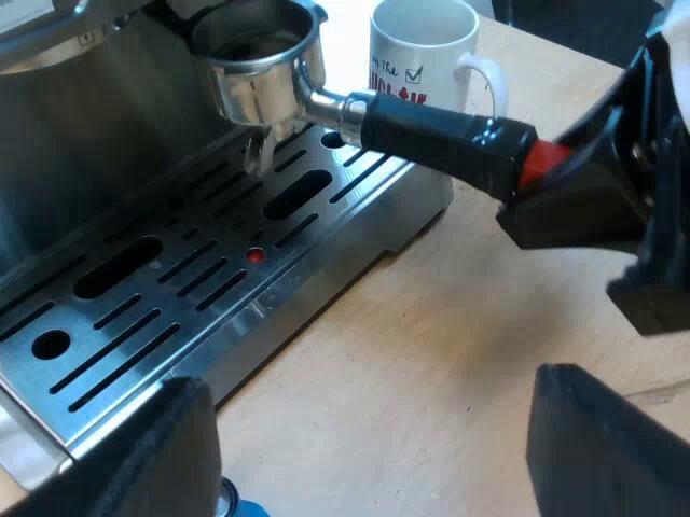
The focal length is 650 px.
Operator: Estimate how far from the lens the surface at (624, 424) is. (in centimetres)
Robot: 9 cm.
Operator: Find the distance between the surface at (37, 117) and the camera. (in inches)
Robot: 13 in.
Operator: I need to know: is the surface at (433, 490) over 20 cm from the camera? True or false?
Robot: True.
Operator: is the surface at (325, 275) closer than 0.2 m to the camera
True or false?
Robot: False.
